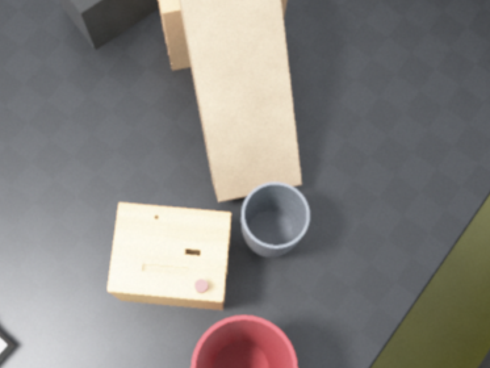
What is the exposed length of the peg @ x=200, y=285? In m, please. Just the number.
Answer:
0.01
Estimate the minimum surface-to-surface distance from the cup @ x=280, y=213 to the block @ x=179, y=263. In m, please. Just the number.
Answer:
0.01
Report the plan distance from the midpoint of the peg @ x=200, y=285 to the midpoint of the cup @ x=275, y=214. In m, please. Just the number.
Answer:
0.09
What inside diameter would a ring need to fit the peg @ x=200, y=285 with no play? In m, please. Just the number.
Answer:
0.01
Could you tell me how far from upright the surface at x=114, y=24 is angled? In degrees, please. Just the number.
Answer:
0
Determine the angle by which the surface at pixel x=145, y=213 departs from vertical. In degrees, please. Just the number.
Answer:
90
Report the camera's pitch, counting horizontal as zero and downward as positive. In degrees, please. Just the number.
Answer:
74
